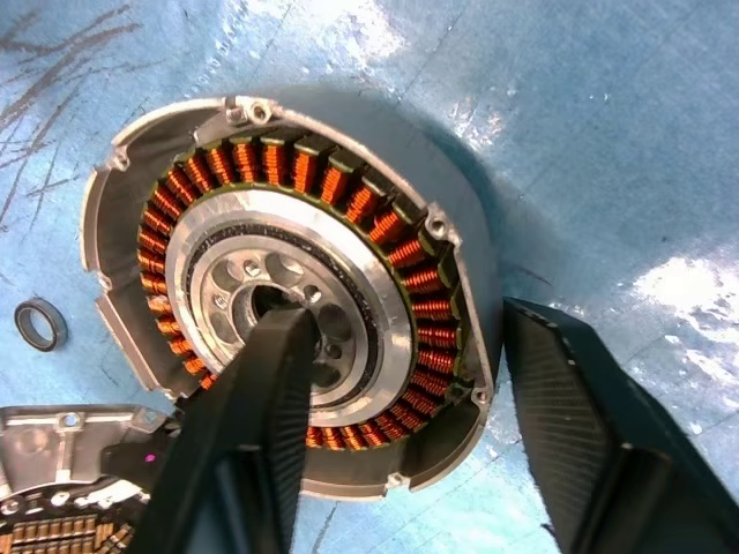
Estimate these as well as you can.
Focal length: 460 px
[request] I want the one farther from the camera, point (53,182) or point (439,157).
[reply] point (53,182)
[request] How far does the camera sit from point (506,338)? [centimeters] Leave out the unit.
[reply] 10.5
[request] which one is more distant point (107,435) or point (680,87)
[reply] point (107,435)
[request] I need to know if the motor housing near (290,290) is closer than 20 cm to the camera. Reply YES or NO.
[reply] YES
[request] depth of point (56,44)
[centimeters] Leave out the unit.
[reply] 11.9
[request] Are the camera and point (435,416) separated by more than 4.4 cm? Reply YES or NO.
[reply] YES
